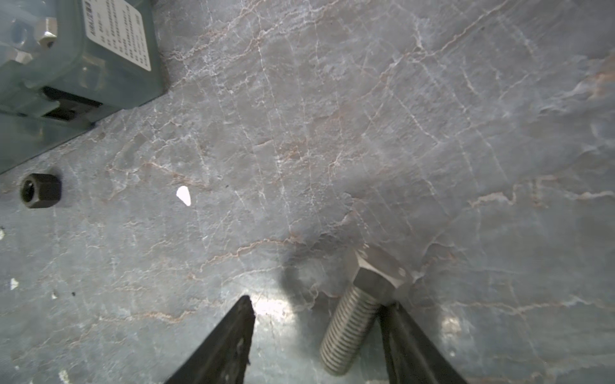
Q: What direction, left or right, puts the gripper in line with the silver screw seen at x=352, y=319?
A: right
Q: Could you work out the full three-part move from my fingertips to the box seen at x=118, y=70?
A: left: 95 millimeters, then up: 86 millimeters, then forward: 58 millimeters
